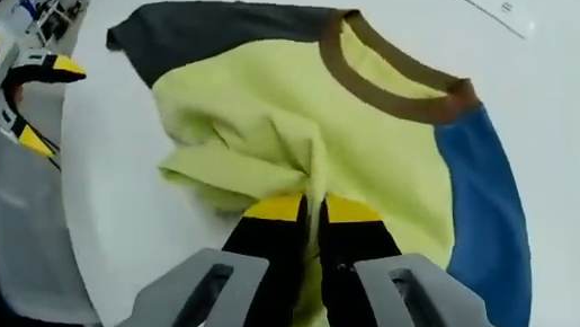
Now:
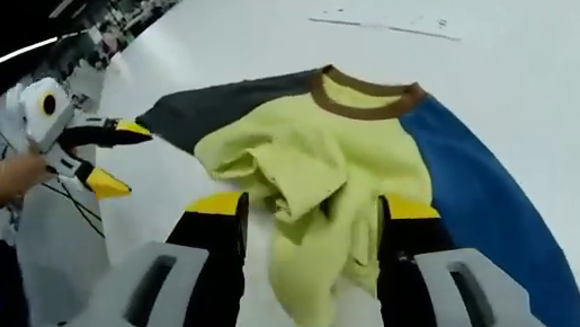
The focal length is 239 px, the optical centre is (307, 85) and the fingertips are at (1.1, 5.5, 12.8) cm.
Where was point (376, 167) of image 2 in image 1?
[384, 195]
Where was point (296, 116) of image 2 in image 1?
[290, 74]
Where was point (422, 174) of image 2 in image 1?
[448, 233]
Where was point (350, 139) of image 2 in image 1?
[357, 136]
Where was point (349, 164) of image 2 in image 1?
[346, 175]
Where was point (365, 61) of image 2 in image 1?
[403, 19]
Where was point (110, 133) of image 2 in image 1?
[49, 71]
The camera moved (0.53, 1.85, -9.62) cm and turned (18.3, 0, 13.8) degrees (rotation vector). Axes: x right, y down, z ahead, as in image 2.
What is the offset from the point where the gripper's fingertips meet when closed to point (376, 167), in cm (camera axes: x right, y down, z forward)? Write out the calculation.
Same point in image 1: (384, 195)
Lens distortion: large, but it has little effect on this depth
Corrected for the turn = (384, 195) rotated by (-18.3, 0, -13.8) degrees = (441, 277)
Shift in y = 277 - 167 = 110 px
Pixels from centre = 277 - 85 = 192 px
Depth = (focal length · move down - pixels from centre · move ahead) / shift = (239 · 1.85 - 192 · (-9.62)) / 110 = (442.15 - (-1847.04)) / 110 = 2289.19 / 110 = 20.8 cm
Right of the camera ≈ 6.4 cm
Down from the camera ≈ 7.7 cm
Offset = (right, down, depth) - fingertips = (6.4, 7.7, 20.8) - (1.1, 5.5, 12.8) = (5.3, 2.2, 8.0) cm
Would the fingertips close on that exact spot? no
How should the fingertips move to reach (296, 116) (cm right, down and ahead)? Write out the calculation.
Same point in image 1: (290, 74)
Lens distortion: small
Corrected for the turn = (290, 74) rotated by (-18.3, 0, -13.8) degrees = (297, 156)
Shift in y = 156 - 116 = 40 px
Pixels from centre = 156 - 85 = 71 px
Depth = (focal length · move down - pixels from centre · move ahead) / shift = (239 · 1.85 - 71 · (-9.62)) / 40 = (442.15 - (-683.02)) / 40 = 1125.17 / 40 = 28.1 cm
Right of the camera = (x - centre x) · depth / focal length = (296 - 307) · 28.1 / 239 = -1.3 cm
Down from the camera = (y - centre y) · depth / focal length = (116 - 85) · 28.1 / 239 = 3.6 cm
Offset = (right, down, depth) - fingertips = (-1.3, 3.6, 28.1) - (1.1, 5.5, 12.8) = (-2.4, -1.9, 15.3) cm
Would the fingertips close on that exact spot? no
